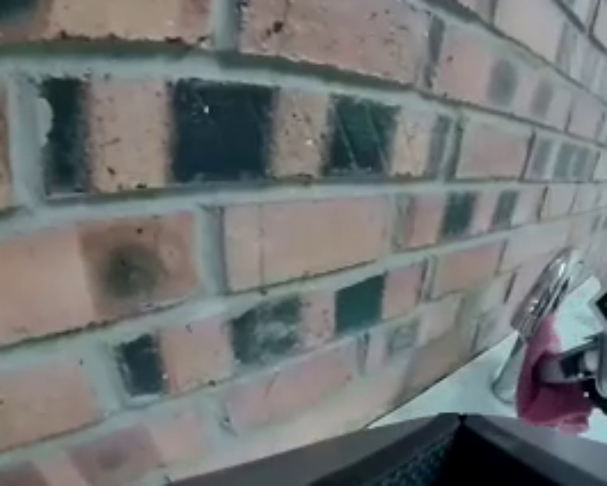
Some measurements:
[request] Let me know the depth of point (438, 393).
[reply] Roughly 382 millimeters from the viewpoint.
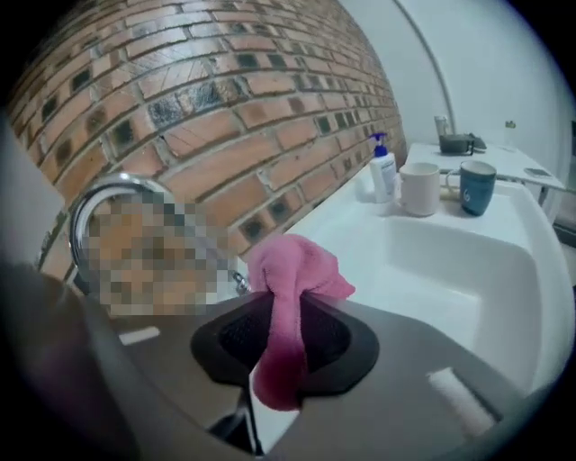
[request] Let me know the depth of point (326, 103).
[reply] Roughly 276 millimeters from the viewpoint.
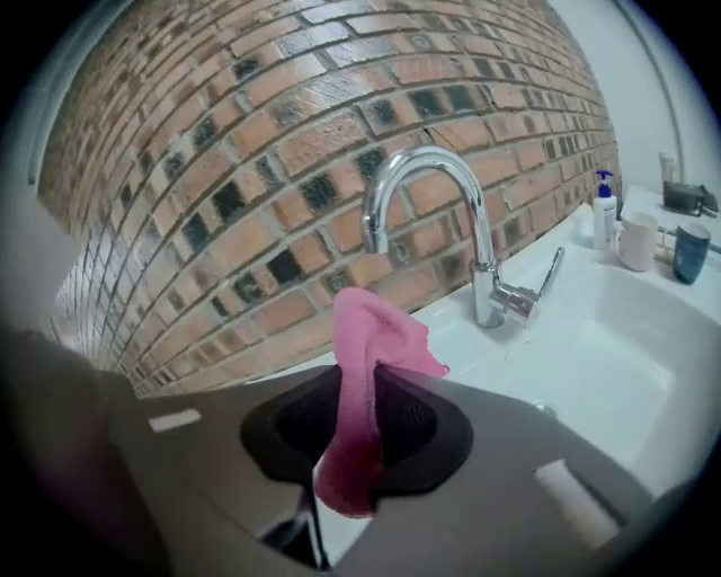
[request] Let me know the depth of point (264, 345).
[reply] Roughly 278 millimeters from the viewpoint.
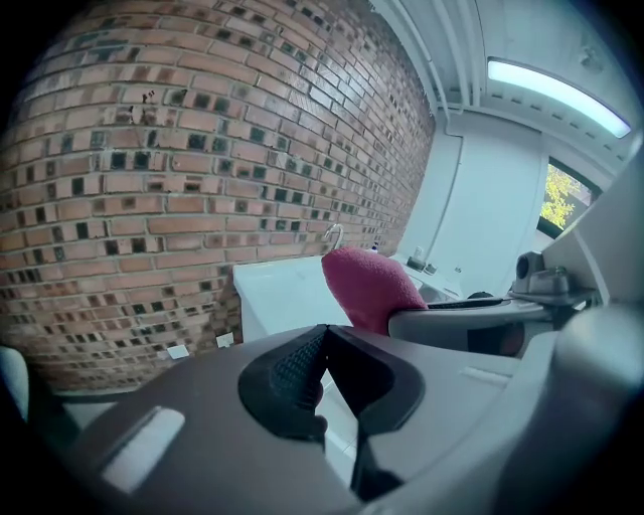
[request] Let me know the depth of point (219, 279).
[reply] Roughly 514 millimeters from the viewpoint.
